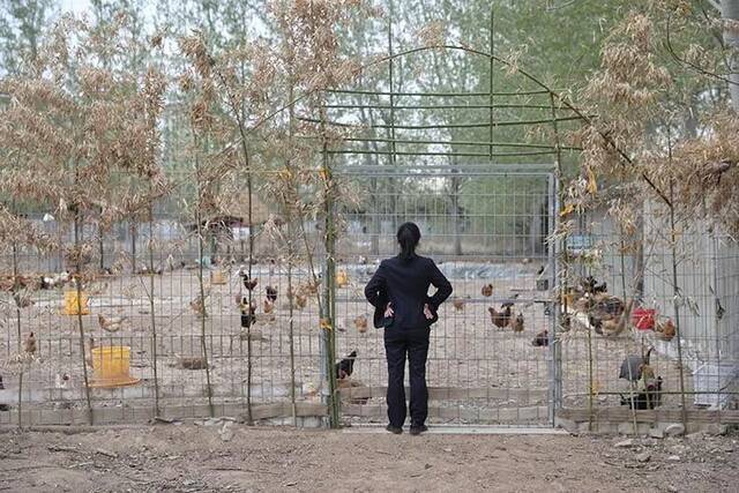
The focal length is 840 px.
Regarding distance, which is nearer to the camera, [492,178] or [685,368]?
[492,178]

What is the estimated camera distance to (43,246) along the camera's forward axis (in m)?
7.08

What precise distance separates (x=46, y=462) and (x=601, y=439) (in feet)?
14.2

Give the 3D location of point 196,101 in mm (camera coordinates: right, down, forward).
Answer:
(-1441, -1215, 7004)

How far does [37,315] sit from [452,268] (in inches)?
175

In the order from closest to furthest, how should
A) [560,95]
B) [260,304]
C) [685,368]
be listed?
[560,95], [685,368], [260,304]

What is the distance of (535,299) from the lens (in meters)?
6.99

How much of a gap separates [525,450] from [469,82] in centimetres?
2247

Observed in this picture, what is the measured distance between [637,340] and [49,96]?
6.56 meters

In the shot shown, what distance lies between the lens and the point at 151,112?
7.02 m

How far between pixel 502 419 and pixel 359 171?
251 cm

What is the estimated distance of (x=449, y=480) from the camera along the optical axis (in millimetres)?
5750

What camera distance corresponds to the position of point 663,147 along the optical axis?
661 centimetres

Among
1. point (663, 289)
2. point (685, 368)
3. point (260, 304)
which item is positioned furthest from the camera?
point (260, 304)

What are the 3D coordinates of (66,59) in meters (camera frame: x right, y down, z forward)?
(-2.56, -1.58, 7.09)

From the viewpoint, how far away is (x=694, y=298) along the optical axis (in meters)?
7.49

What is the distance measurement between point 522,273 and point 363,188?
6.59 ft

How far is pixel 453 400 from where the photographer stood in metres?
7.49

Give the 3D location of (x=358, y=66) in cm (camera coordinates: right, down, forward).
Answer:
(-9, -145, 675)

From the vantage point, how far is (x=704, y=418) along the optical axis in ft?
22.5

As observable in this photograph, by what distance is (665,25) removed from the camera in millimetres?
6504

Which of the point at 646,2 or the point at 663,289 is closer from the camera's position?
the point at 646,2
